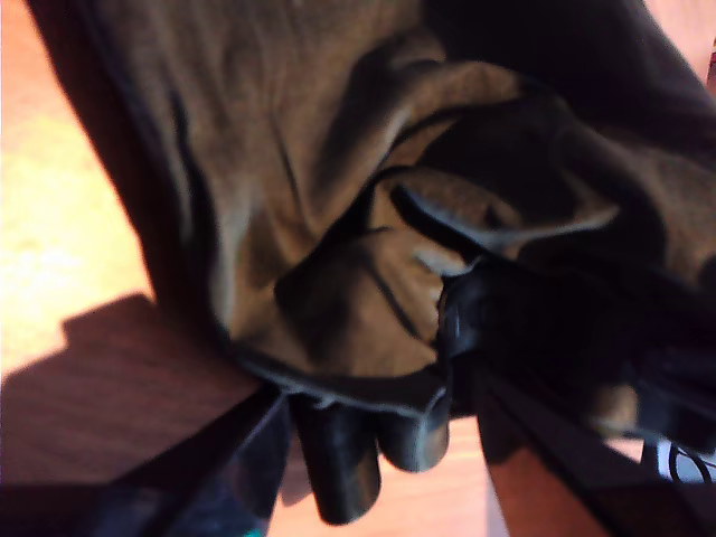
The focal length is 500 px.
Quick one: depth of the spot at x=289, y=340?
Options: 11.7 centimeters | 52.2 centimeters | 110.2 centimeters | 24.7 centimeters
11.7 centimeters
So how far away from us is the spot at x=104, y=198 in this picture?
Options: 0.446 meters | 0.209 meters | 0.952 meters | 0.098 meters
0.098 meters
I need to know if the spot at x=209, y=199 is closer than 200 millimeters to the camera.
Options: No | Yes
Yes
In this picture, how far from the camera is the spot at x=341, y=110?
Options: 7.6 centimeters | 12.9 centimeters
12.9 centimeters
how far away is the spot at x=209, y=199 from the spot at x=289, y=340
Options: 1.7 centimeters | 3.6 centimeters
3.6 centimeters
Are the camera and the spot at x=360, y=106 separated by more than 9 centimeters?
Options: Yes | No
Yes
